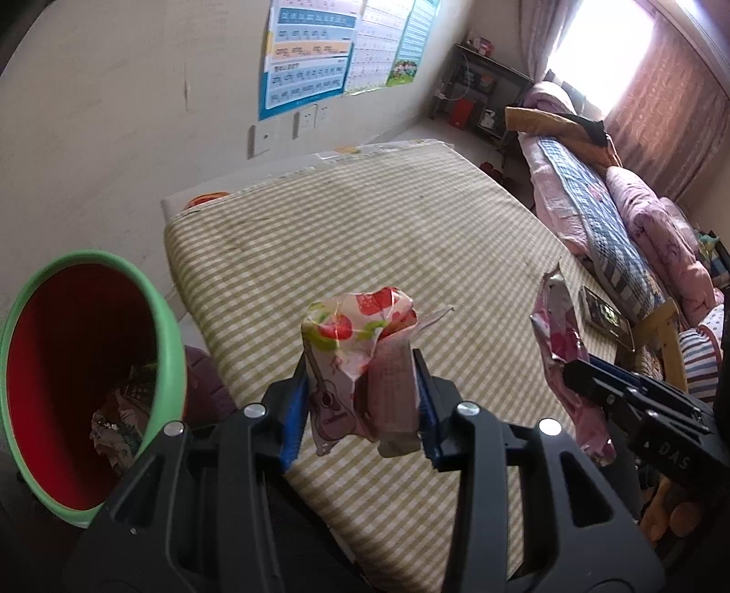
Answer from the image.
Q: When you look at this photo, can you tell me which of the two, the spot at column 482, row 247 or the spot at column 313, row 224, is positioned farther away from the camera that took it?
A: the spot at column 482, row 247
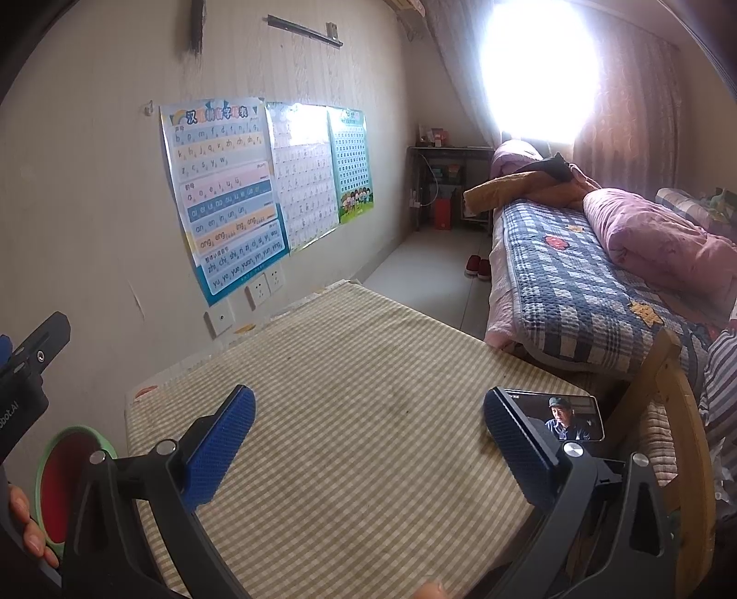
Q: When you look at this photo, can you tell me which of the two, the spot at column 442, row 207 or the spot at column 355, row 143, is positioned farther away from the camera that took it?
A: the spot at column 442, row 207
